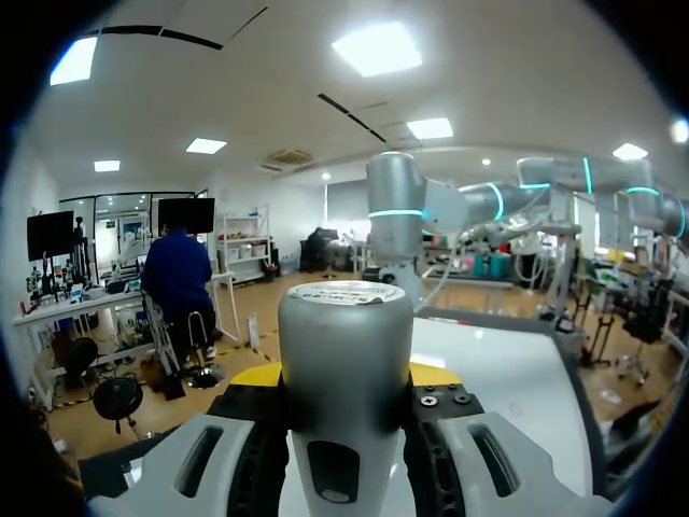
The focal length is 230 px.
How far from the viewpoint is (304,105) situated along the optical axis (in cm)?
219.7

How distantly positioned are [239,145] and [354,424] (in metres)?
4.127

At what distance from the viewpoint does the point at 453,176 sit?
448.6 centimetres

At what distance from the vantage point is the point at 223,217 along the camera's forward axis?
3974 millimetres

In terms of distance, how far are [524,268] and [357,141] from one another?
386.4 centimetres

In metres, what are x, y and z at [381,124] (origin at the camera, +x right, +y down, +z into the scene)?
(0.450, -2.040, 2.792)

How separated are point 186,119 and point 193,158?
1.550 meters

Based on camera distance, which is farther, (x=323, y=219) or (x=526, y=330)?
(x=323, y=219)

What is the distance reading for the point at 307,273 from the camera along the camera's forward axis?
5.740m

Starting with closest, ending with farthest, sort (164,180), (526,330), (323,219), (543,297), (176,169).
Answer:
(526,330), (543,297), (176,169), (164,180), (323,219)

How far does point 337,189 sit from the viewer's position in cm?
560.6

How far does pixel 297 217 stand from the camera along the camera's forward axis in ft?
18.489

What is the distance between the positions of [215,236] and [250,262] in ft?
3.198

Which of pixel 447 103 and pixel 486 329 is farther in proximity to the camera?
pixel 447 103

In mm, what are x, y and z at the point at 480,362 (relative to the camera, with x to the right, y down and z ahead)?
(317, 233, 454)

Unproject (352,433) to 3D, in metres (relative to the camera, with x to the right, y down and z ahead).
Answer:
(0.001, 0.061, 0.067)

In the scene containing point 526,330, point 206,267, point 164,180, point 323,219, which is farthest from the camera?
point 323,219

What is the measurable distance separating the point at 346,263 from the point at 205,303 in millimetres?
4414

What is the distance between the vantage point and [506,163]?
3.319m

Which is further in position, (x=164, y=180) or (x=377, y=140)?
(x=164, y=180)

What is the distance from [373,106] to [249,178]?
3.439m

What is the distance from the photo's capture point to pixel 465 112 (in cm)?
213.2

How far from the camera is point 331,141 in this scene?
3.436 m
